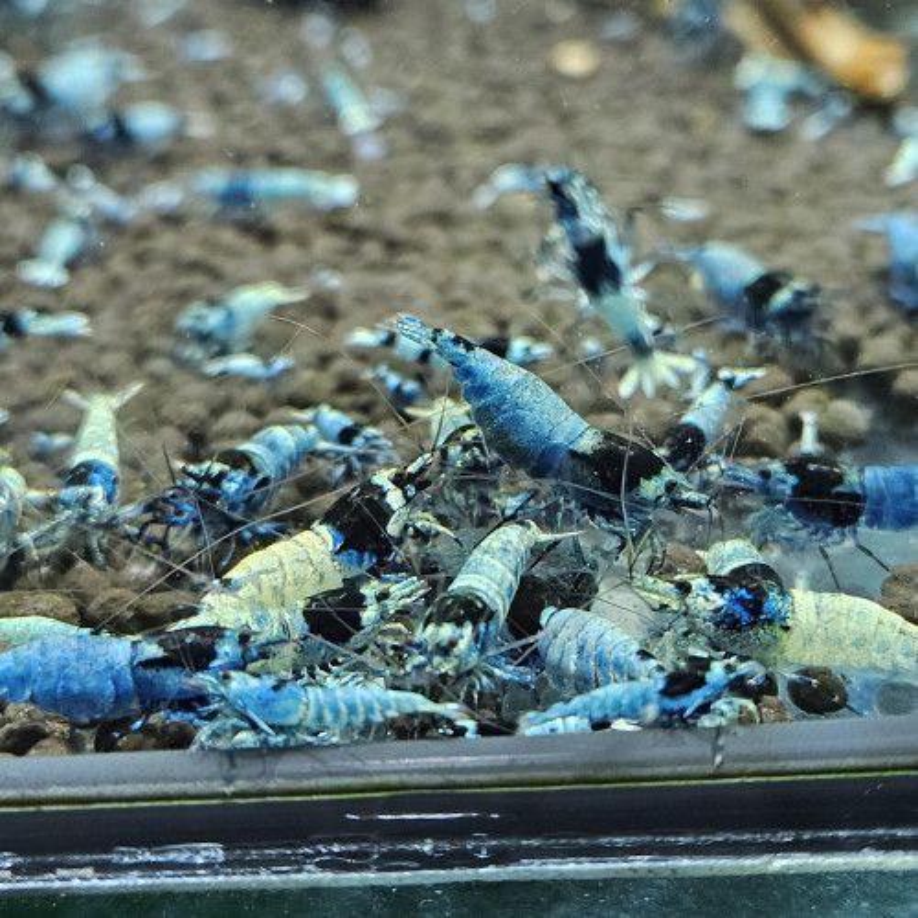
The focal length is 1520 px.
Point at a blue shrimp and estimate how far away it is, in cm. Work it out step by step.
Location: (555, 434)
Edges: (397, 327), (705, 507)
Size in pixels = sqrt((705 - 397)^2 + (507 - 327)^2) = 357 px
Real size ≈ 2.4 cm
Depth = focal length * real size / size in pixels = 1520 * 2.4 / 357 = 10.2 cm
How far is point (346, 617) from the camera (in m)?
0.093
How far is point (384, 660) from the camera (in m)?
0.091
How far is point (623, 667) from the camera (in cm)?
8.9
